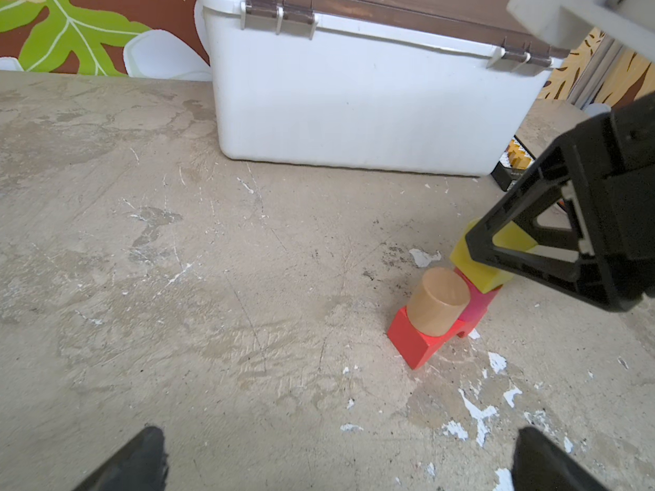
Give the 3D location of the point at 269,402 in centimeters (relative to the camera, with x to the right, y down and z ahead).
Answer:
(-3.3, 8.4, 20.4)

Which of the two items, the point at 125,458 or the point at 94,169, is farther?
the point at 94,169

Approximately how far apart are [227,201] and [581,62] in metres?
0.774

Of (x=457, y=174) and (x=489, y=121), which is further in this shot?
(x=457, y=174)

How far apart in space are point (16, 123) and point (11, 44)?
15.5 cm

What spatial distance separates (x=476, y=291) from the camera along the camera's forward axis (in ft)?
0.695

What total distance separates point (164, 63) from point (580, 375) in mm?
556

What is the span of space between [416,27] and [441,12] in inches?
1.03

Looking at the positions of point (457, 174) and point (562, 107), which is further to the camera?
point (562, 107)

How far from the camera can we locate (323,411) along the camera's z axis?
0.205 m

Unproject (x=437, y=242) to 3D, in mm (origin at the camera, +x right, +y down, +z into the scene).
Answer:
(104, -2, 327)

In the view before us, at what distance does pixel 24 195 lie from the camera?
10.95 inches

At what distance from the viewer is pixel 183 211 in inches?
11.65

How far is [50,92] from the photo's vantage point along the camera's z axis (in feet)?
1.251

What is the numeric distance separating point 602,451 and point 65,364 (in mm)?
325

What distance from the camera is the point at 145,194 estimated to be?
0.992 feet

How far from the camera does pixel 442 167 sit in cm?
39.0

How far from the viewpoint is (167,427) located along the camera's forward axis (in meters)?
0.187

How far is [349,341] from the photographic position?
0.240 m

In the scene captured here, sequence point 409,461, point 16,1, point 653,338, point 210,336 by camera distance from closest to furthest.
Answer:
point 409,461 → point 210,336 → point 653,338 → point 16,1

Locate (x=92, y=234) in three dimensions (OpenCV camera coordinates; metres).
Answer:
(-0.171, -0.007, 0.264)

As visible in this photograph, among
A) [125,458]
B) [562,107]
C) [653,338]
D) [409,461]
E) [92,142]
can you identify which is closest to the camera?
[125,458]

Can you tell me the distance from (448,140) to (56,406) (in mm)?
368
